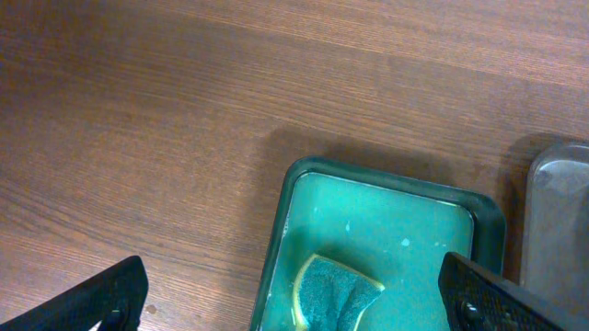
Is the green sponge left or right of the gripper, and by how much?

About 3.4 cm right.

How far do I need to slide sideways to line up with the green tray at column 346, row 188?

5.0 cm right.

How far to go forward till I'm level with the green tray?

It's 18.3 cm.

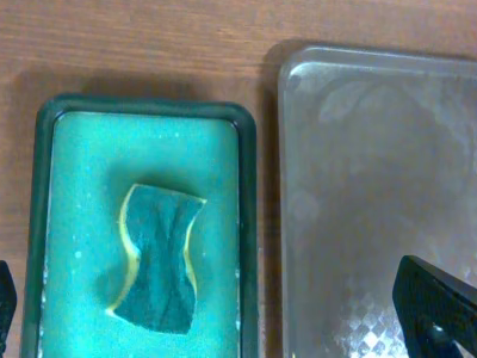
Is the green tray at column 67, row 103 left or right of the gripper, and by how much?

About 12.4 cm left.

How far do I need to slide sideways to line up with the green sponge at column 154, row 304?

4.4 cm left.

How far to go forward till I'm level with the green sponge?

It's 15.7 cm.

